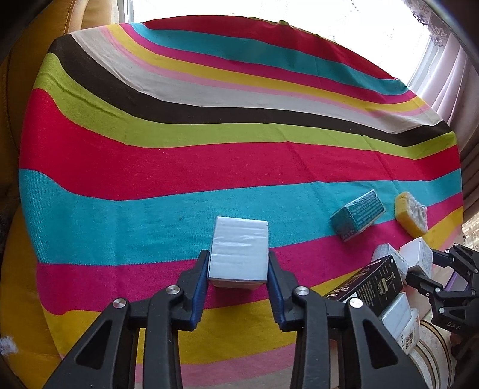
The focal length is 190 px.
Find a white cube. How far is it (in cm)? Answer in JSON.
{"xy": [238, 253], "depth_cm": 10.5}
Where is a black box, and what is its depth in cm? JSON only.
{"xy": [376, 284], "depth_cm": 10.6}
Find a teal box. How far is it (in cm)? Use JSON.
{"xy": [351, 219], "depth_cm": 14.4}
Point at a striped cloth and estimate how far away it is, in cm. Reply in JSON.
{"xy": [158, 127], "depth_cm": 20.3}
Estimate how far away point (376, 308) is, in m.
0.10
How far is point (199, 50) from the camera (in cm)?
27.4
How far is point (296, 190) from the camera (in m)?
0.19
